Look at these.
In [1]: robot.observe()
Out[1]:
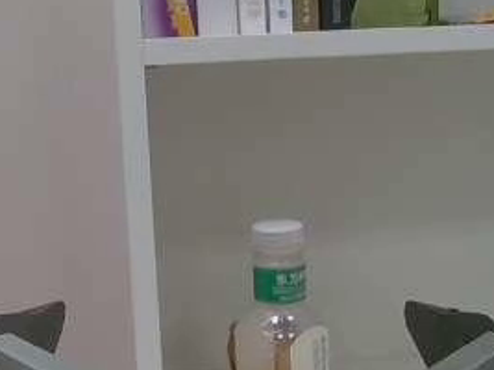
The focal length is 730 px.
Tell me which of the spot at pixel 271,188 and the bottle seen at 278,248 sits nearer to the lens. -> the bottle seen at 278,248
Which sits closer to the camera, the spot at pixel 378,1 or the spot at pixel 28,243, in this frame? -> the spot at pixel 378,1
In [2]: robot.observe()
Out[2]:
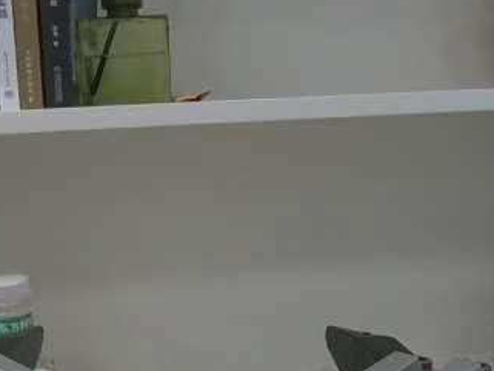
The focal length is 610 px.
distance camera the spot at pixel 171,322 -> 751 millimeters
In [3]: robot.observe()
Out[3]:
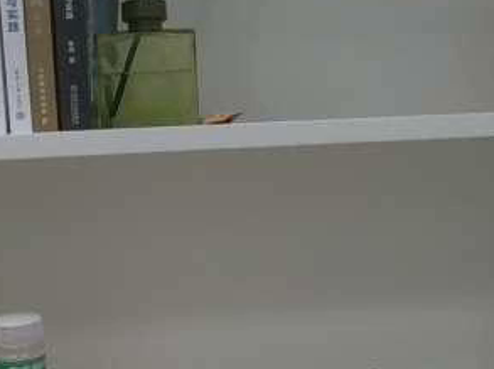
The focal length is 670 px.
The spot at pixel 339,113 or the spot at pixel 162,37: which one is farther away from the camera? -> the spot at pixel 339,113
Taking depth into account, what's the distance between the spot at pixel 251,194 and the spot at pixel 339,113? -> 128 millimeters
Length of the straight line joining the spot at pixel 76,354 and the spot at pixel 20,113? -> 321 millimeters
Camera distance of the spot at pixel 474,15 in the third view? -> 786 millimeters
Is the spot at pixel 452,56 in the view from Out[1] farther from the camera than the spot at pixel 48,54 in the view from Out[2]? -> yep
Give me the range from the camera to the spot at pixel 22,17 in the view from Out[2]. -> 498 millimeters
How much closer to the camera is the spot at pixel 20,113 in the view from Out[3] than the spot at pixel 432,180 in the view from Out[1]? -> 282 millimeters
